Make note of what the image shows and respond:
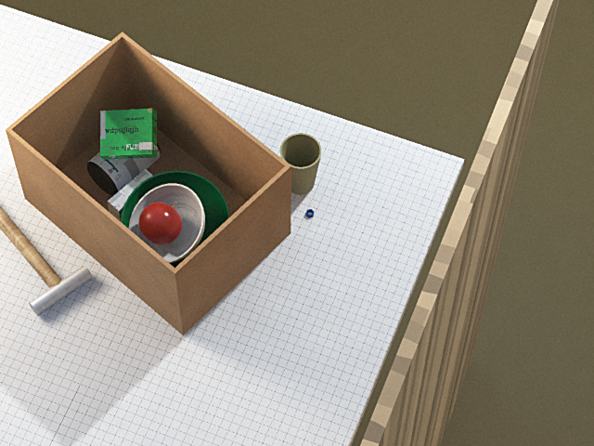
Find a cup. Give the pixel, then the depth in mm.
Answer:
[302,161], 2748 mm

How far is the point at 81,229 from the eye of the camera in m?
2.625

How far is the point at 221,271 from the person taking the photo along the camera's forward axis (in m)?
2.574

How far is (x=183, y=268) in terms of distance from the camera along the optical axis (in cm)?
244.0

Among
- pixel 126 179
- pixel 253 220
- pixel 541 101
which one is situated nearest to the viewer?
pixel 253 220

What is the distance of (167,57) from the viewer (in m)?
3.859

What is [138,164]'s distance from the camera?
8.903 ft

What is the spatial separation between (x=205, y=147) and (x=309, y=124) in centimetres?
21.5

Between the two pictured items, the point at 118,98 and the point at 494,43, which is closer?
the point at 118,98

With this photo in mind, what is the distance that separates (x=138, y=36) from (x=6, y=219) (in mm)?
1277

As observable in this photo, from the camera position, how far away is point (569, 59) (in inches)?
152.06

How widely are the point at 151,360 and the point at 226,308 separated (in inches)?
6.00

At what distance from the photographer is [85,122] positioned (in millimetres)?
2728

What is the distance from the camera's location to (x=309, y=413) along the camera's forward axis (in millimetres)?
2556

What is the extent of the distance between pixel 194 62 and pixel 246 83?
139 millimetres

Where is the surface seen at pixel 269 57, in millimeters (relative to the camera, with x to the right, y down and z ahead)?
(-66, -399, 3861)

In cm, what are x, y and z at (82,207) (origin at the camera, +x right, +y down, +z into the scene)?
(-34.0, -2.4, 254.0)

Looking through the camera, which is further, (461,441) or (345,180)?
(461,441)

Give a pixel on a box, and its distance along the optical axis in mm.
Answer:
(128,134), 2662 mm
